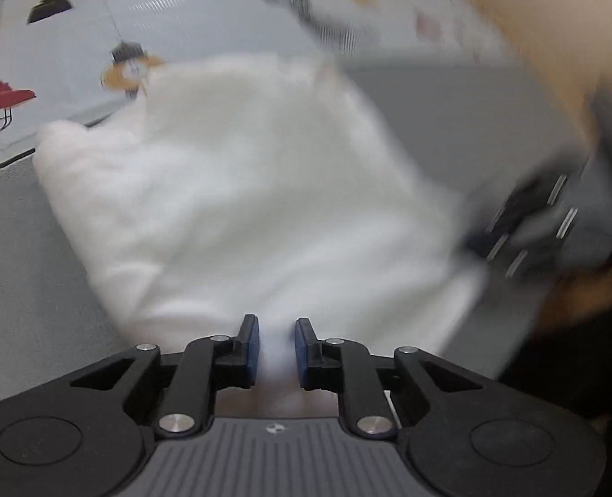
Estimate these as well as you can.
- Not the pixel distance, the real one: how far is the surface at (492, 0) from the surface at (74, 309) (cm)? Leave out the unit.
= 109.2
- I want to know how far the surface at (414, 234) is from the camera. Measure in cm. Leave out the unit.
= 19.8
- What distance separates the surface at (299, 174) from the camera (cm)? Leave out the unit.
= 17.9
